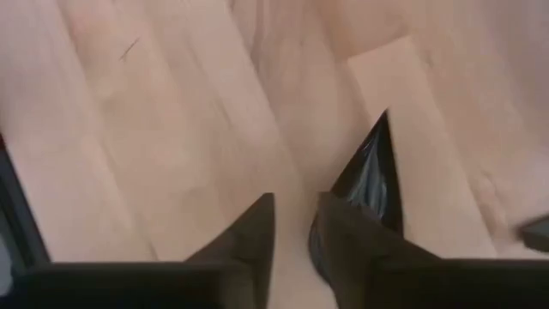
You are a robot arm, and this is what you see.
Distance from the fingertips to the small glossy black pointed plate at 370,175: 51 mm.
